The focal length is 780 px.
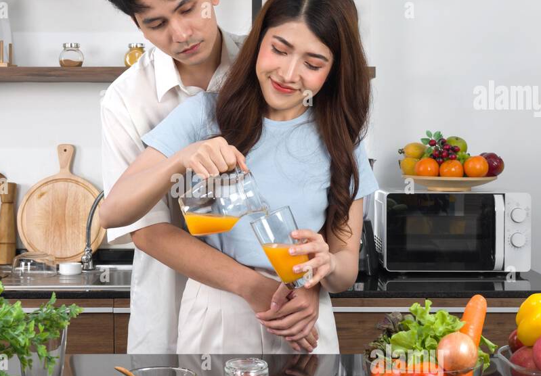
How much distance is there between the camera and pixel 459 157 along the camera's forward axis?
311 centimetres

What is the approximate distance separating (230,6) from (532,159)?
150 centimetres

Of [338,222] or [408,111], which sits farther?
[408,111]

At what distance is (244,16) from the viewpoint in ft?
11.0

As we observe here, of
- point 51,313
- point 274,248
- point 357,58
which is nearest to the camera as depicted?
point 51,313

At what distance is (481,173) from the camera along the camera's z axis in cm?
306

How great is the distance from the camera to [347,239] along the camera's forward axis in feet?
5.94

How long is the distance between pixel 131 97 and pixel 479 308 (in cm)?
99

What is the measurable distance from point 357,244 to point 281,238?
417 millimetres

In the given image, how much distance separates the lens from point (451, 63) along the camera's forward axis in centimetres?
354

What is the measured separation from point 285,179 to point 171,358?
46cm

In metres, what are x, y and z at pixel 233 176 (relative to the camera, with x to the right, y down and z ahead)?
(-0.07, -0.02, 1.38)

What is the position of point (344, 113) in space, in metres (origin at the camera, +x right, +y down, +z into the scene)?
(0.16, -0.16, 1.74)

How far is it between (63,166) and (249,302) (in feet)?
6.14

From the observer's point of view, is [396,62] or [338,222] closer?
[338,222]

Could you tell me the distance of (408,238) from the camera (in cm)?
303

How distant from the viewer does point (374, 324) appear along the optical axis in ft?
9.00

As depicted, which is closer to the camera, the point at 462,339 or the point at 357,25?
the point at 462,339

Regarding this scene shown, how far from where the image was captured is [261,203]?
4.61 ft

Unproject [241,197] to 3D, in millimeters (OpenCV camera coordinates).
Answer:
(-52, 16, 1390)

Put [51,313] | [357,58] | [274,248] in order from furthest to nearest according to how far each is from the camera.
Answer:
1. [357,58]
2. [274,248]
3. [51,313]

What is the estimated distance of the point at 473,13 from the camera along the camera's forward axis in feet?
11.6

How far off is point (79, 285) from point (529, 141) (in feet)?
6.83
